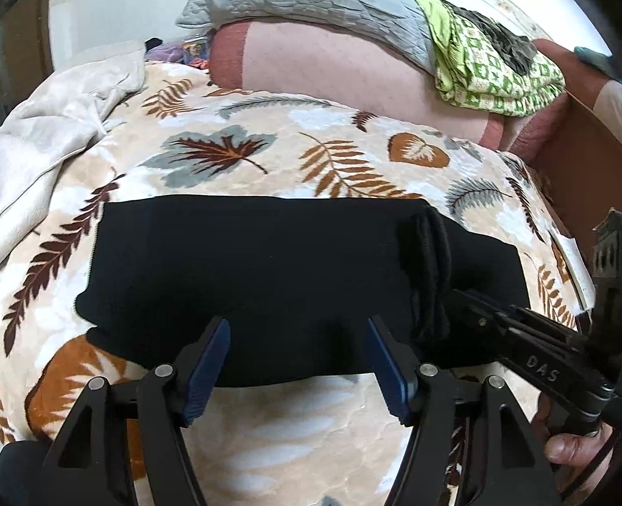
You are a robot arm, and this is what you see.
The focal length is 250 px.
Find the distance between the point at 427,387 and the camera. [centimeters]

6.7

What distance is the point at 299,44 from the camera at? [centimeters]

39.7

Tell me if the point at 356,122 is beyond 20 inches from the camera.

No

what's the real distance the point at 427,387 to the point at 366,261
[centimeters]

13.2

